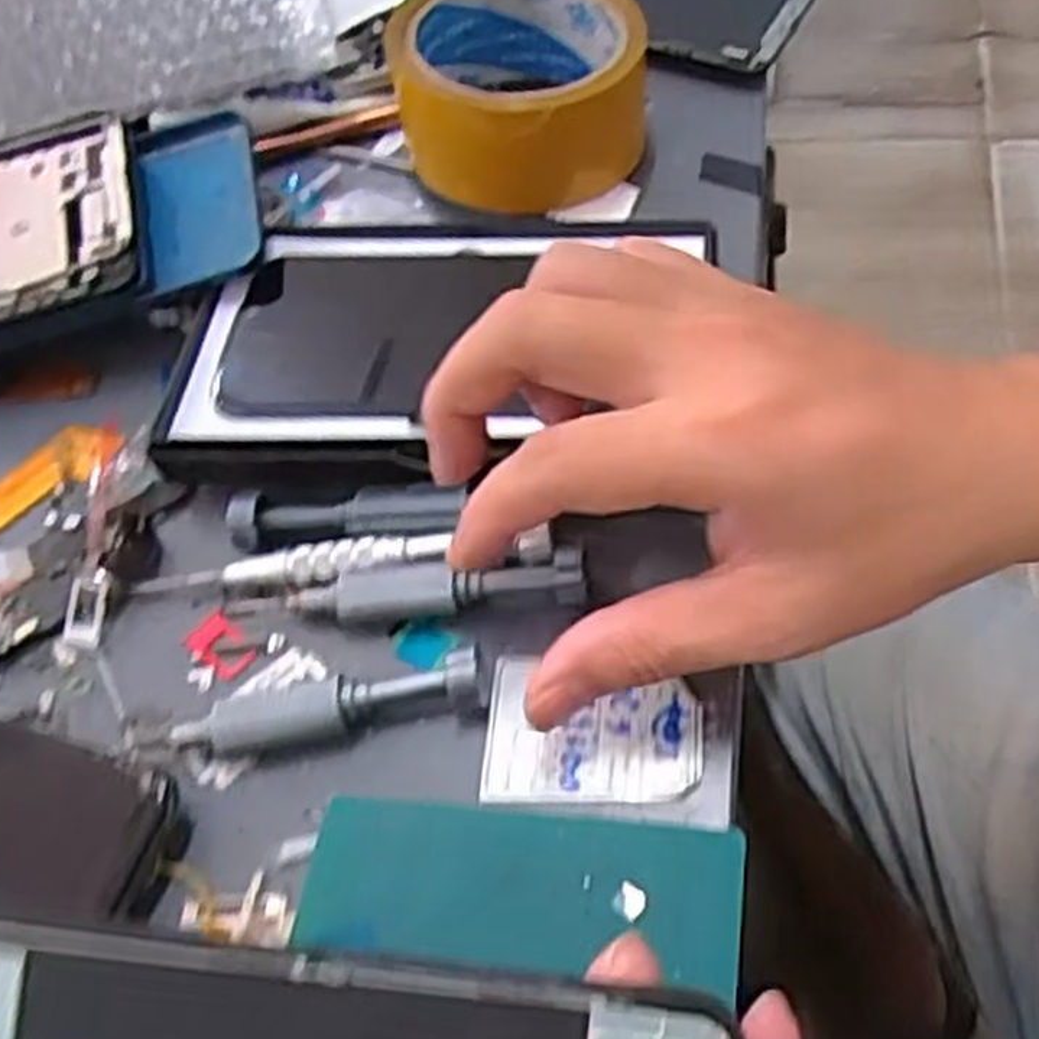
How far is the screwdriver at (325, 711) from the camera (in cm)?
30.2
